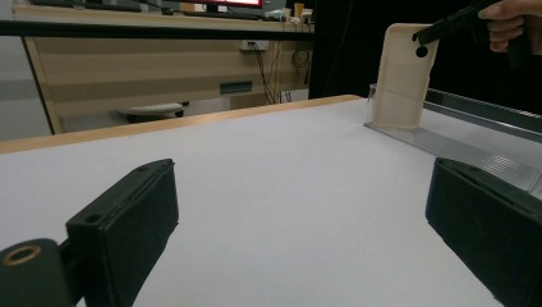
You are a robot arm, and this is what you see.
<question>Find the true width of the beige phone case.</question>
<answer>about 82 millimeters</answer>
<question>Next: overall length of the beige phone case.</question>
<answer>about 167 millimeters</answer>
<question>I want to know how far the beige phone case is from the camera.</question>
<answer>about 456 millimeters</answer>
